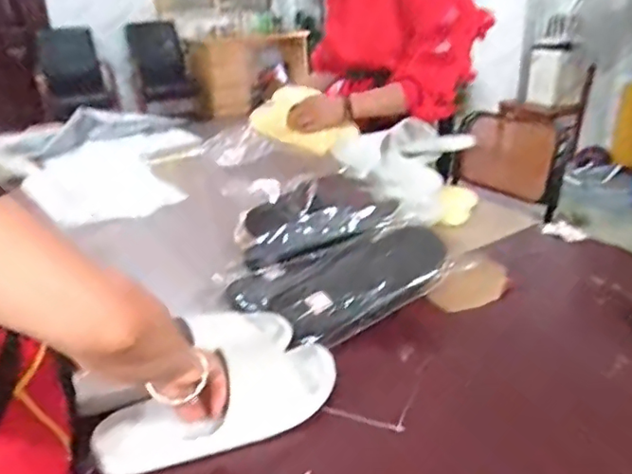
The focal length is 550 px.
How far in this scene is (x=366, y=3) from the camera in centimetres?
154.4

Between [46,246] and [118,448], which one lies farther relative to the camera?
[118,448]

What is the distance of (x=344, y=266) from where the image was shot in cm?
86.7

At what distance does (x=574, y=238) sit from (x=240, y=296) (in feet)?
2.27

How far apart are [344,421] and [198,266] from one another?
48.7 cm

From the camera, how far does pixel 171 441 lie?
2.009 feet

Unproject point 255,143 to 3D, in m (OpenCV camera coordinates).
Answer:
(-0.168, -0.258, 1.533)

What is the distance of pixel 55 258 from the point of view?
1.174 feet

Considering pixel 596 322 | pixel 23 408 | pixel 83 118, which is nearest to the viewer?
pixel 23 408

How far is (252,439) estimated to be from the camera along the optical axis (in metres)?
0.63

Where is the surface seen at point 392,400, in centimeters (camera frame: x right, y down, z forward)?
(9.5, 20.2, 68.2)

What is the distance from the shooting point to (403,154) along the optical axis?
4.133ft

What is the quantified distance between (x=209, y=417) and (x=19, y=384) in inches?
8.10

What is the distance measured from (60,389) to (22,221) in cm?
34.0

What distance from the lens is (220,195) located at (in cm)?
105.5

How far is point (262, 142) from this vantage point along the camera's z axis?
154.2 centimetres

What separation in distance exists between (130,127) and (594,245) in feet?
7.58

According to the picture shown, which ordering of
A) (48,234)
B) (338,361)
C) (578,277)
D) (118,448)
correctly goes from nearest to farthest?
(48,234) → (118,448) → (338,361) → (578,277)

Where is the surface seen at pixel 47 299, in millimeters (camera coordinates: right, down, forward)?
(-172, 40, 358)

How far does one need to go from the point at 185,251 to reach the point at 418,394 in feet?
1.76

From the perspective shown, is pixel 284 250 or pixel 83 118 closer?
pixel 284 250

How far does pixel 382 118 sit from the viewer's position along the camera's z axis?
4.576 ft

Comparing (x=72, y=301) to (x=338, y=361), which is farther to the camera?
(x=338, y=361)
